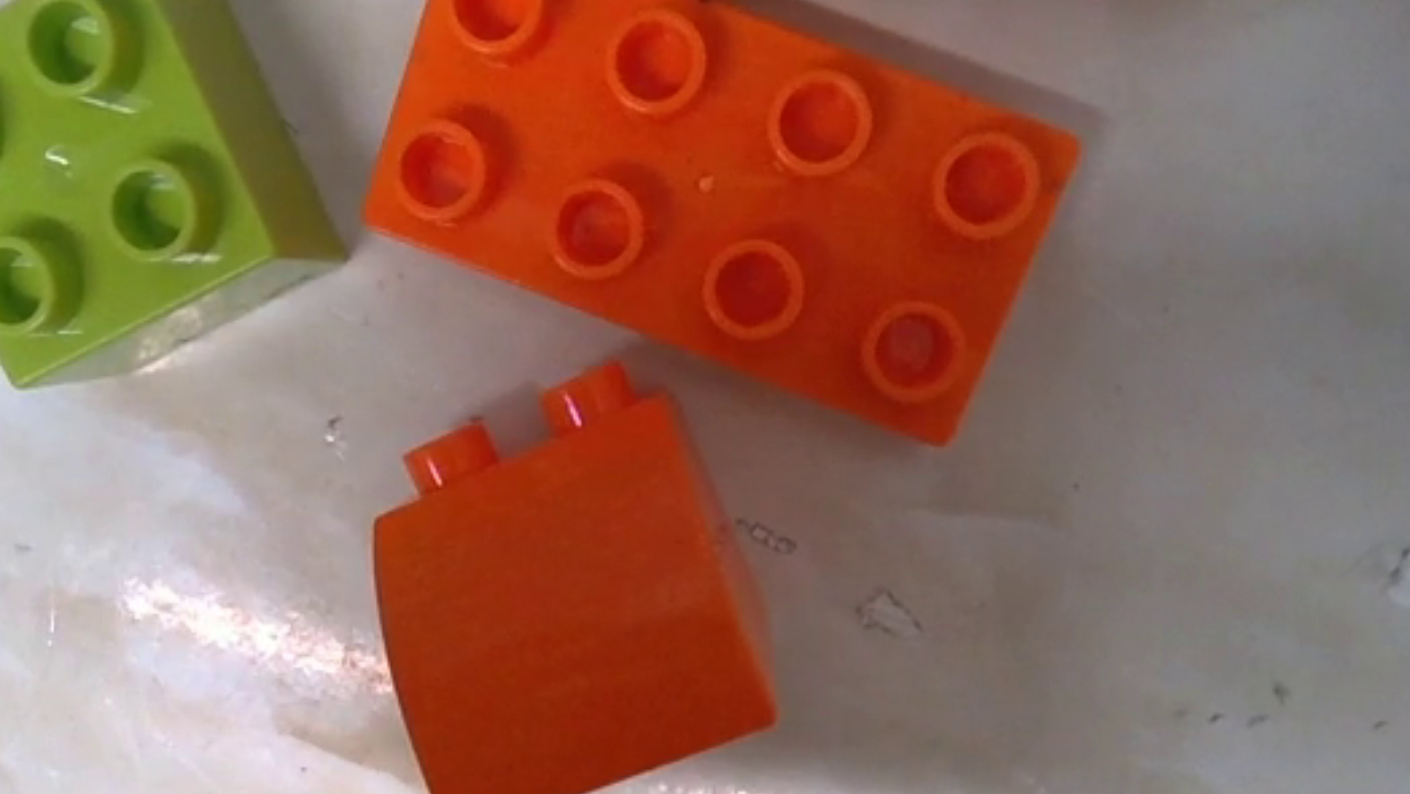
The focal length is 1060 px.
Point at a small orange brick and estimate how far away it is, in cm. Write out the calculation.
Pixel: (571, 631)
Edges: (505, 455), (623, 779)
Size in pixels = sqrt((623 - 505)^2 + (779 - 455)^2) = 345 px
Real size: about 3.3 cm
Depth = focal length * real size / size in pixels = 1060 * 3.3 / 345 = 10.1 cm
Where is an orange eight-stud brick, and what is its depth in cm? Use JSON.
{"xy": [725, 213], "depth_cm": 10.1}
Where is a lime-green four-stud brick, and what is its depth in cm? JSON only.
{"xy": [92, 160], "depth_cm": 9.8}
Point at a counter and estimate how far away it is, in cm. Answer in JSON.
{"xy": [1196, 631], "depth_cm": 11.5}
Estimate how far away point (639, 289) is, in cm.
10.3
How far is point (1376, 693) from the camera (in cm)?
11.4
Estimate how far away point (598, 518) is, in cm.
9.7
